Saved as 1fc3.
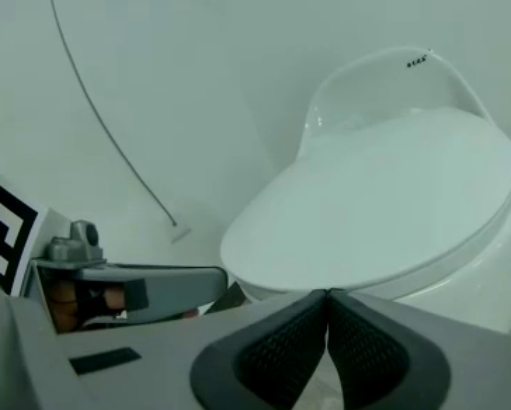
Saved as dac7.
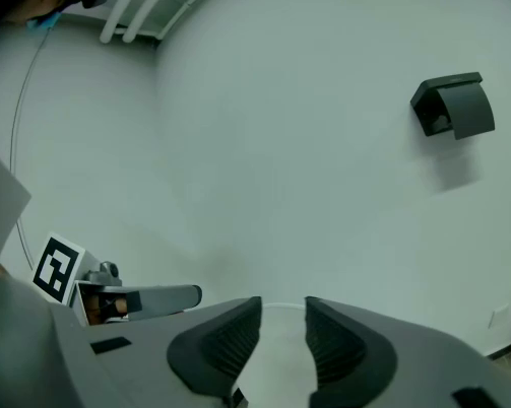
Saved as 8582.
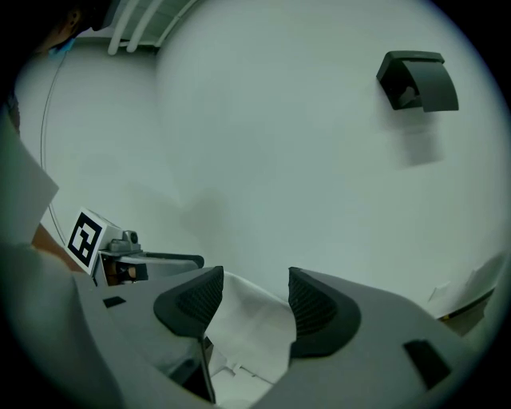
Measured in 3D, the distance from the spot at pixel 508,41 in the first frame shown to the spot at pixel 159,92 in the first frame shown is 49in.
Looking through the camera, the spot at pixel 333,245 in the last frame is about 13in away.
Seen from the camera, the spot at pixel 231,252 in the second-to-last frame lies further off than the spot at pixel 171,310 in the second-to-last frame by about 20in.
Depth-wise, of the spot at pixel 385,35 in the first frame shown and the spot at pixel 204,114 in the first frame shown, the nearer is the spot at pixel 385,35 in the first frame shown.
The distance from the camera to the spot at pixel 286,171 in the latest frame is 13in.
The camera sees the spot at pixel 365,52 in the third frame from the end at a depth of 22in.
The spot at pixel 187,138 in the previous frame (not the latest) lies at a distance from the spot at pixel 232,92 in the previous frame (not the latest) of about 12in.
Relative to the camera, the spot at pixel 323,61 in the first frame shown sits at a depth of 27in.
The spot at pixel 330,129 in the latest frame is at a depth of 9in.
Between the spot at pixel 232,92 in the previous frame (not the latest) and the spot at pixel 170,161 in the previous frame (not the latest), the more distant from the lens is the spot at pixel 170,161 in the previous frame (not the latest).
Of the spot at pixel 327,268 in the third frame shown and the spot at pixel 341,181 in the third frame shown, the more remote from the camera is the spot at pixel 327,268 in the third frame shown.
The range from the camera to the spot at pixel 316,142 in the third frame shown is 10in.
